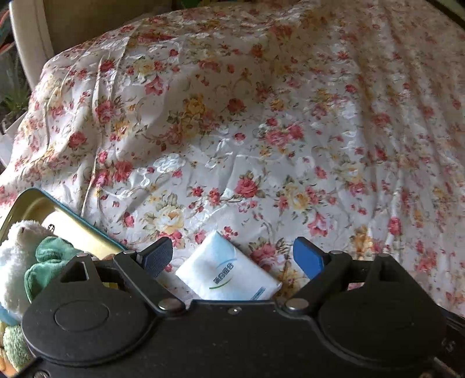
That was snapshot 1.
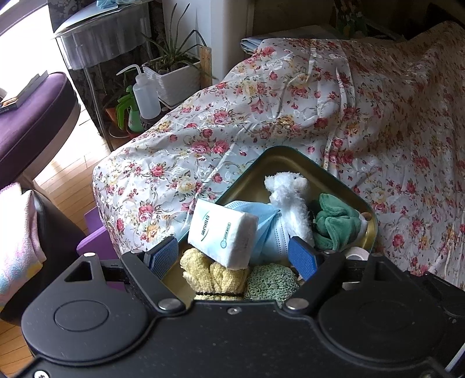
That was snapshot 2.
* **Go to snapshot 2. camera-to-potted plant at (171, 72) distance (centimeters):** 45.3
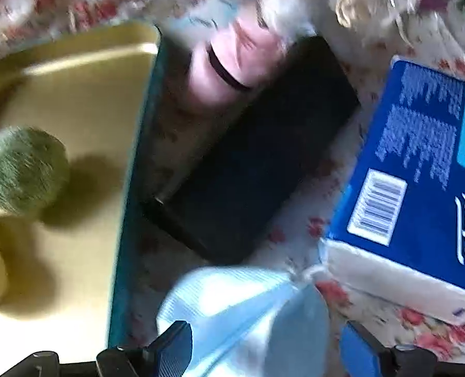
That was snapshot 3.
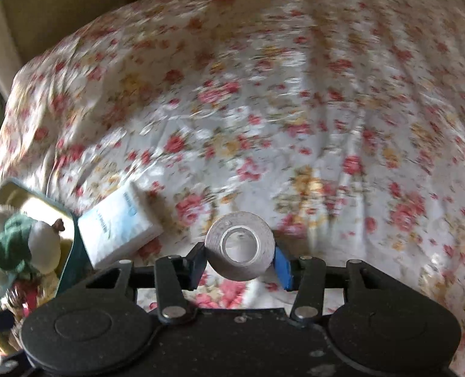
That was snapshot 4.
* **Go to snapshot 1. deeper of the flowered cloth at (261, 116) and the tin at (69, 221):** flowered cloth
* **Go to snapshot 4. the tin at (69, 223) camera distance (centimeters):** 19.1
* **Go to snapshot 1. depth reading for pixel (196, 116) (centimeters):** 24.6
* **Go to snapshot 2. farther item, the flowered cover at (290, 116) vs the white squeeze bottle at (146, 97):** white squeeze bottle
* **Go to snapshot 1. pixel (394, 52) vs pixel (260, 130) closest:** pixel (260, 130)
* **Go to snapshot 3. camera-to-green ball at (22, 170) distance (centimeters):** 21.6
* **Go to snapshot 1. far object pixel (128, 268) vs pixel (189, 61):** pixel (189, 61)
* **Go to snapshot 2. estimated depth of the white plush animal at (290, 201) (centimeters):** 23.6
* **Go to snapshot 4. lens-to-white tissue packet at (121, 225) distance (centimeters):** 16.9
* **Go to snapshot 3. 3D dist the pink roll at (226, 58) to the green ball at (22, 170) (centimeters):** 15.0
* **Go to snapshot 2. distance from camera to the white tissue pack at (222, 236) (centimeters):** 18.9
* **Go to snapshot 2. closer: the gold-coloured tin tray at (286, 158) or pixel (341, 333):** pixel (341, 333)
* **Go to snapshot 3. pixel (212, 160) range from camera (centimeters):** 20.8
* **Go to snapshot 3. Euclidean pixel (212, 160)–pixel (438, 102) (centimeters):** 14.4
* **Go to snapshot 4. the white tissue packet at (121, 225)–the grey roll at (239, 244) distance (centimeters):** 10.4
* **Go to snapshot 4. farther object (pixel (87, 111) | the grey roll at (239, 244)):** pixel (87, 111)
